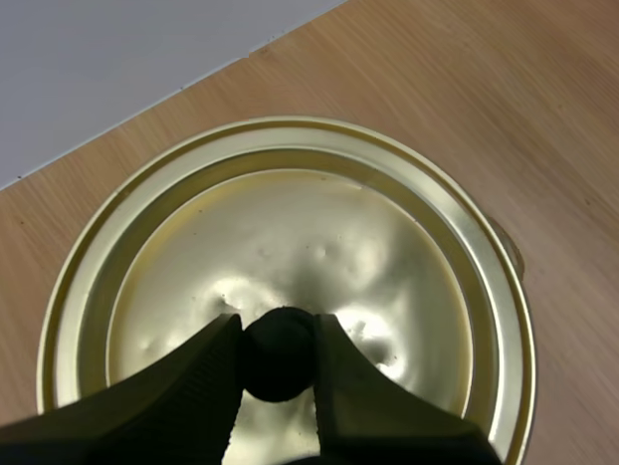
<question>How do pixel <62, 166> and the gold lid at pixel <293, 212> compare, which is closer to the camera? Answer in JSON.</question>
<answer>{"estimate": "gold lid at pixel <293, 212>"}</answer>
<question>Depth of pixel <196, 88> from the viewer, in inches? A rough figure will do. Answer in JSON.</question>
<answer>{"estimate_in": 12}</answer>
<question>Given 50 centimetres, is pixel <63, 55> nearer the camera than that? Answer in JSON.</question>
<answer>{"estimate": true}</answer>
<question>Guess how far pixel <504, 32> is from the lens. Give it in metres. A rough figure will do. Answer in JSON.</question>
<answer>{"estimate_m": 0.31}</answer>
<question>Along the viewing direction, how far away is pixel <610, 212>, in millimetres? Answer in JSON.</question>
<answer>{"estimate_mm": 264}</answer>
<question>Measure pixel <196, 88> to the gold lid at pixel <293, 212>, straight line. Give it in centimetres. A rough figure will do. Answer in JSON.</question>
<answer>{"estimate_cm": 21}</answer>
